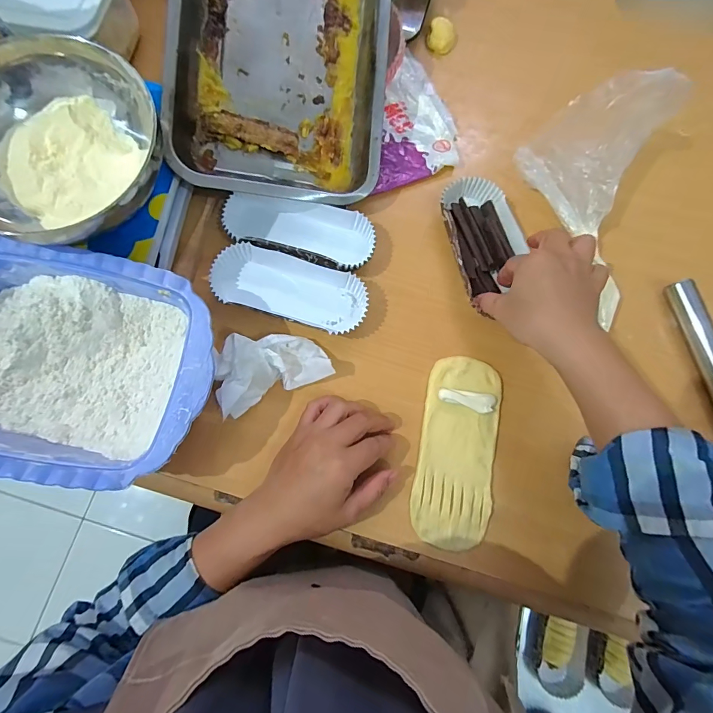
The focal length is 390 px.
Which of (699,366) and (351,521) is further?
(699,366)

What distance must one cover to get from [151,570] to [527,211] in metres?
0.502

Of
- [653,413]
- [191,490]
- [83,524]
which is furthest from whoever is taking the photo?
[83,524]

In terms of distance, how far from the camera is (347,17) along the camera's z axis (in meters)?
0.400

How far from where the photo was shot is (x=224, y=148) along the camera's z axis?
1.250 ft

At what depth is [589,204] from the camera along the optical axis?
15.37 inches

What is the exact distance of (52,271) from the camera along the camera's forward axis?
0.324 metres

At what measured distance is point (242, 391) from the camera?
0.335 m

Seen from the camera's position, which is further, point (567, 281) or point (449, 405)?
point (449, 405)

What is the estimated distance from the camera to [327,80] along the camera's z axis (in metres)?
0.400

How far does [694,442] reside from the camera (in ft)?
0.813

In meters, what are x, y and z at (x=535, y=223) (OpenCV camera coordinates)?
(0.193, -0.144, 0.422)

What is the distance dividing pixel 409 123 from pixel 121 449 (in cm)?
43.9

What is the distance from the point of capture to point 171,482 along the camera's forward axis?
13.44 inches

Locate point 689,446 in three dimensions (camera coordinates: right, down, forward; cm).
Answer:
(20.3, 5.4, 24.6)

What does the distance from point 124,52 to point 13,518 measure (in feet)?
5.333

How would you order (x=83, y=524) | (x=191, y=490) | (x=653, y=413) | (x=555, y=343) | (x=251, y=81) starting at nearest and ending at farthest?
(x=653, y=413) → (x=555, y=343) → (x=191, y=490) → (x=251, y=81) → (x=83, y=524)

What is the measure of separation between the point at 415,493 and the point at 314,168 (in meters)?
0.338

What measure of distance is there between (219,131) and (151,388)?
10.03 inches

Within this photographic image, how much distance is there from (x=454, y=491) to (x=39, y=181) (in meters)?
0.448

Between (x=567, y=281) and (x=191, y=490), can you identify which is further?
(x=191, y=490)

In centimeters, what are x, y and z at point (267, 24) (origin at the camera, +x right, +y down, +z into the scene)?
(-9.2, -34.1, 38.5)

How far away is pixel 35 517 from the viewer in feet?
4.615
